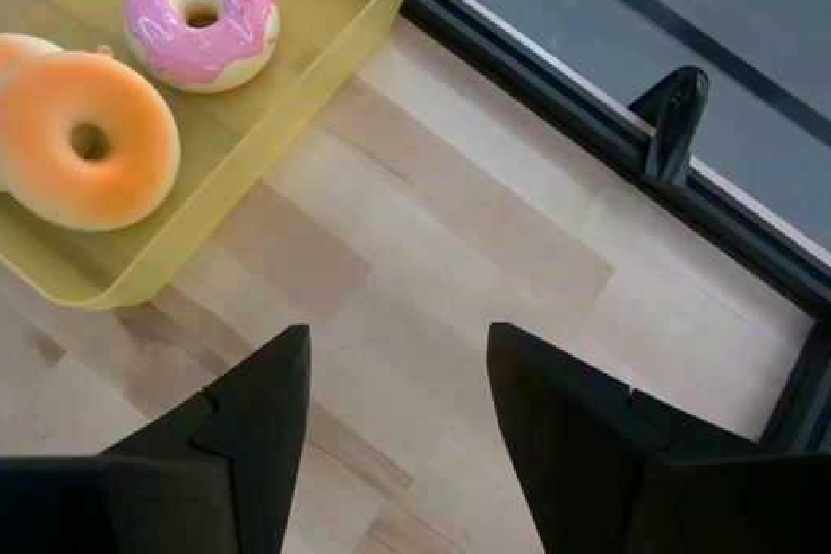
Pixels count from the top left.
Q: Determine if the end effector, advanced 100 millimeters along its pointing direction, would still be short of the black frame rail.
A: yes
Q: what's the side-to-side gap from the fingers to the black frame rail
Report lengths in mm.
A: right 155
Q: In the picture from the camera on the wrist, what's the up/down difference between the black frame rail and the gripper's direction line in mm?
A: up 9
